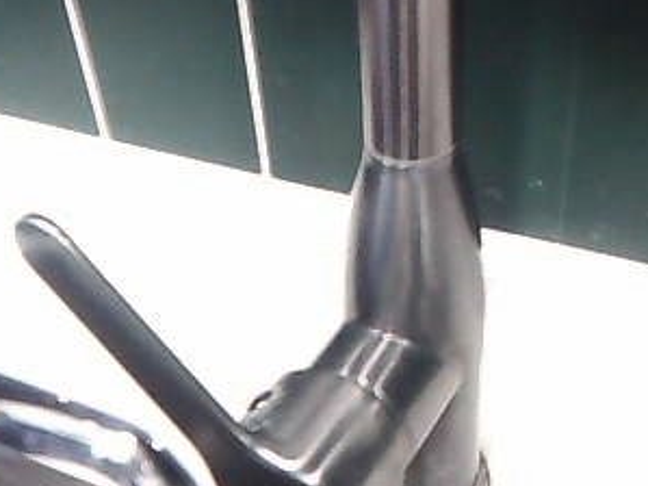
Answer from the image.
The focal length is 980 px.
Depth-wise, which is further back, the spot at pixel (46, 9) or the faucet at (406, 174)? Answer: the spot at pixel (46, 9)
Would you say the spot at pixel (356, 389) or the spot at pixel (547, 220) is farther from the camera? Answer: the spot at pixel (547, 220)
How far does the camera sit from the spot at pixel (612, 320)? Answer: approximately 33.4 centimetres
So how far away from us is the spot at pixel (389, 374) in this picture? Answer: approximately 25.7 centimetres
